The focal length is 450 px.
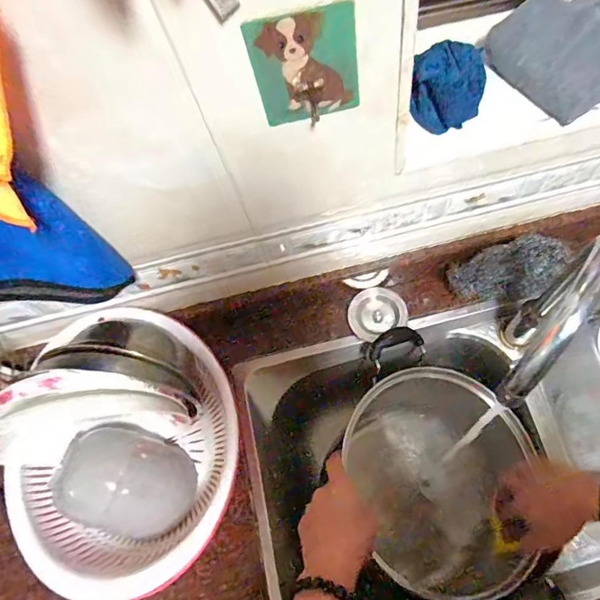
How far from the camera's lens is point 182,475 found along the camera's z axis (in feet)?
1.865

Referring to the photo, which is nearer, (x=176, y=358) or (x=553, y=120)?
(x=553, y=120)

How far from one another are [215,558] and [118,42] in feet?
1.783

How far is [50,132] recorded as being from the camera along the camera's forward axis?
361 millimetres

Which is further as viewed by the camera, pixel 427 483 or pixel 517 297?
pixel 427 483

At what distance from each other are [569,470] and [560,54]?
0.495 metres

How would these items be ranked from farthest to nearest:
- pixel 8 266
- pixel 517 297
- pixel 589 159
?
1. pixel 517 297
2. pixel 589 159
3. pixel 8 266

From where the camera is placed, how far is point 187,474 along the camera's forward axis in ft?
1.885

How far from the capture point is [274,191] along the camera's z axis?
482 mm

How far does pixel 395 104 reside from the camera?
1.281 feet

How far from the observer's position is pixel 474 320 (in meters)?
0.633

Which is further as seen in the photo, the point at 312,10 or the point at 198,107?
the point at 198,107

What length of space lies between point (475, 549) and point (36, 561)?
508 mm

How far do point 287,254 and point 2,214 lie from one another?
12.09 inches

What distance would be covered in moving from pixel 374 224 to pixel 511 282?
8.21 inches

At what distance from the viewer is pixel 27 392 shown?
0.453 meters

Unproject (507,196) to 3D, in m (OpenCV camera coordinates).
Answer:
(0.258, -0.127, 0.541)

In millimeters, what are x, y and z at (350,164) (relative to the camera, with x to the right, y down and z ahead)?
(53, -134, 462)

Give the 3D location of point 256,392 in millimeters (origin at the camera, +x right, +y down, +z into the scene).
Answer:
(-56, 130, 636)

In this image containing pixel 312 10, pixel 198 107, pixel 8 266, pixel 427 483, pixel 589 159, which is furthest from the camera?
pixel 427 483

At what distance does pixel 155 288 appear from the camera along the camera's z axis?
1.873ft

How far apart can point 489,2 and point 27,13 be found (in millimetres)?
561

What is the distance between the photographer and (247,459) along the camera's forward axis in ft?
1.967
